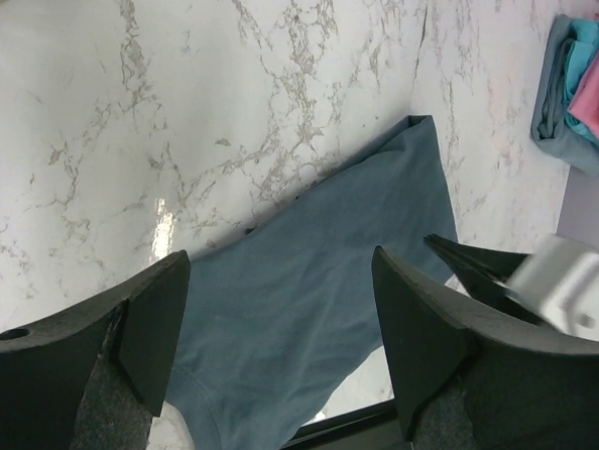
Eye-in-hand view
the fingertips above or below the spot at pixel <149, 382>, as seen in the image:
above
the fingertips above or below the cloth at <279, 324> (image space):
above
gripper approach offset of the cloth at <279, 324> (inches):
3.3
